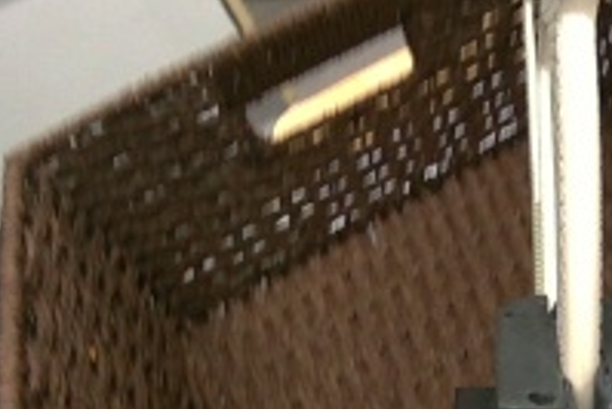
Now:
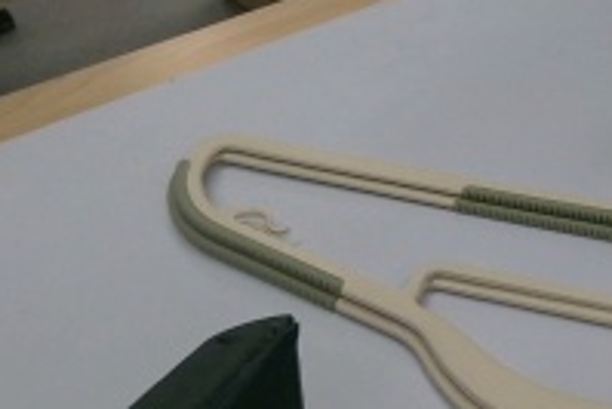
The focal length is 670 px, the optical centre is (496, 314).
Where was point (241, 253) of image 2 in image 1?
out of view
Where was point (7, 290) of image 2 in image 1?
out of view
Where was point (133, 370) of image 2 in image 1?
out of view
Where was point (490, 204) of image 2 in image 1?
out of view
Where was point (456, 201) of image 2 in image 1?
out of view
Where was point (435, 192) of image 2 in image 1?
out of view
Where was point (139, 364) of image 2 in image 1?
out of view
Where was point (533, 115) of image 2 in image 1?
out of view
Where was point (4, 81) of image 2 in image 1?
out of view
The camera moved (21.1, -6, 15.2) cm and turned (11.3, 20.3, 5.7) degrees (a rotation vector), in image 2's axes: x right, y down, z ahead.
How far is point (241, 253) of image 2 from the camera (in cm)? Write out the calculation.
Match in image 1: out of view, so can't triangulate
Estimated depth: about 27.9 cm
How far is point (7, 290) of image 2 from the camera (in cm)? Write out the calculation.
Match in image 1: out of view, so can't triangulate
Estimated depth: about 26.8 cm
